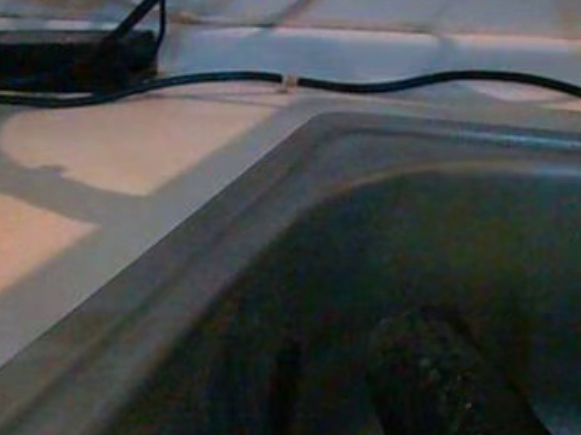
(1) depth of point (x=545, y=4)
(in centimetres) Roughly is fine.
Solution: 38 centimetres.
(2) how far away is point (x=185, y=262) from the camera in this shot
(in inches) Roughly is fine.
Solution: 10 inches.
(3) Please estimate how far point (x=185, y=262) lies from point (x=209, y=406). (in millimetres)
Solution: 177 millimetres.
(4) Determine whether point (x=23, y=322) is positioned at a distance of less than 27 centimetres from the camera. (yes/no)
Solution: Yes.
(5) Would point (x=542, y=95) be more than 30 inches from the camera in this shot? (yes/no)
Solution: No.
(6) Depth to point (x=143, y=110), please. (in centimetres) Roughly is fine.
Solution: 41 centimetres.
